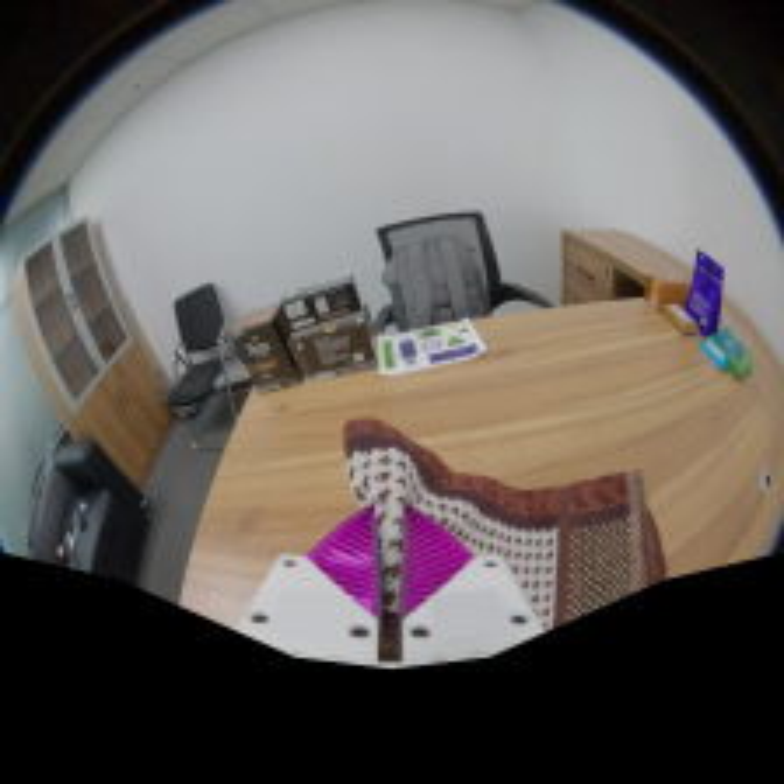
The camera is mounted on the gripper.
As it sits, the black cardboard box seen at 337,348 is 9.8 centimetres tall.
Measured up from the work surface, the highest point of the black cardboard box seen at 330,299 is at 16.6 centimetres.
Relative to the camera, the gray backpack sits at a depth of 94.0 centimetres.
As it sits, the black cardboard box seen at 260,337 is 14.8 centimetres tall.
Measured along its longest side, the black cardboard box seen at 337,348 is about 14.8 centimetres.
